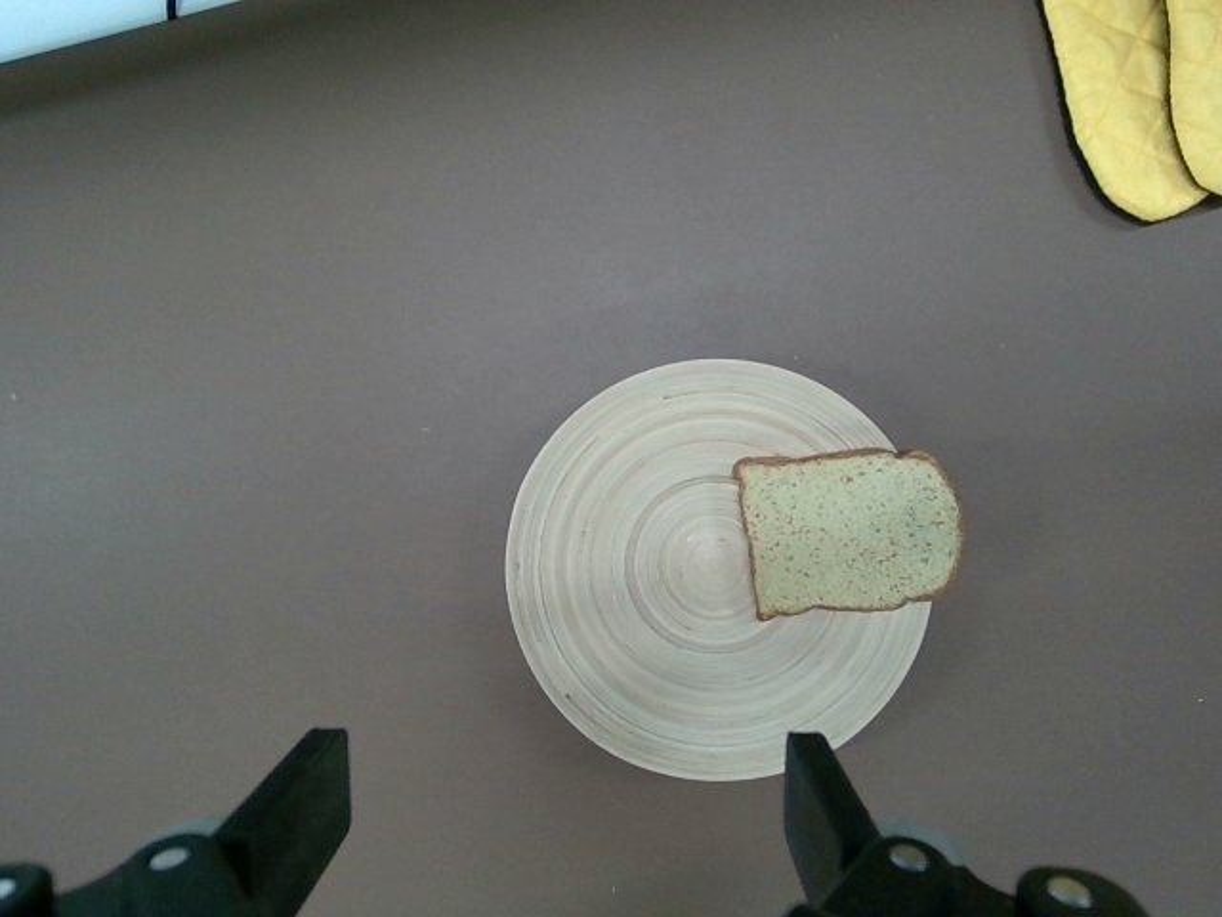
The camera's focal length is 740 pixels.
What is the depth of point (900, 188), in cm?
52.1
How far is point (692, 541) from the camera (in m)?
0.545
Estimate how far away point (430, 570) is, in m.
0.568
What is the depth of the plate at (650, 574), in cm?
53.0
